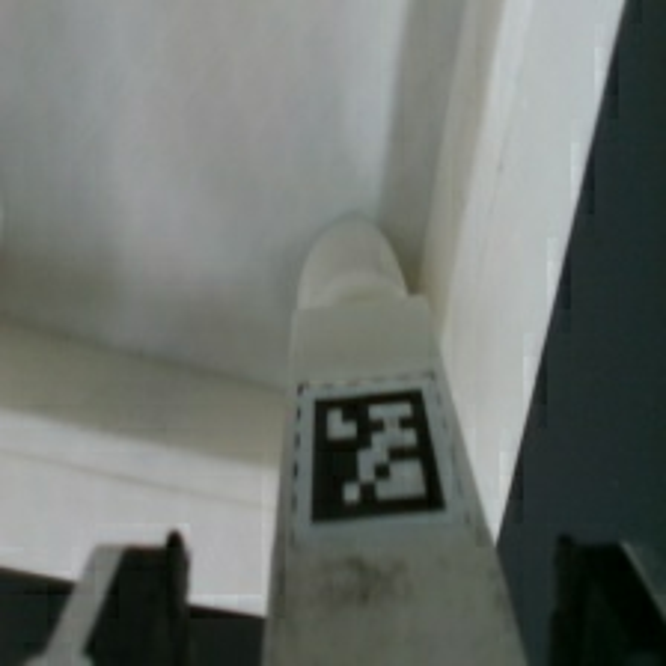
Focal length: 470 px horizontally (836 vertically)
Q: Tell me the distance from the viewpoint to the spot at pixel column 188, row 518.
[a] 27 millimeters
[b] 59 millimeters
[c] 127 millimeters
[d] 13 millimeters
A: [c]
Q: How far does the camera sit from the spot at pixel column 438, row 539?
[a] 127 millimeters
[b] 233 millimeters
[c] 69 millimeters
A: [c]
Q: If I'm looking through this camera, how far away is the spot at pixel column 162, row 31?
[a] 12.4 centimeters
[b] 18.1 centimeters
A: [a]
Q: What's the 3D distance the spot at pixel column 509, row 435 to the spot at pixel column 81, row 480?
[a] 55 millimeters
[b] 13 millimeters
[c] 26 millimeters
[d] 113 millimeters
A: [d]
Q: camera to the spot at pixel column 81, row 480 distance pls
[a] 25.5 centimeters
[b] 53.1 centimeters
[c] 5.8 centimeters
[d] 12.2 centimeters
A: [d]
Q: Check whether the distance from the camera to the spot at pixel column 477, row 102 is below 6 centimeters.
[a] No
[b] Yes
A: [a]
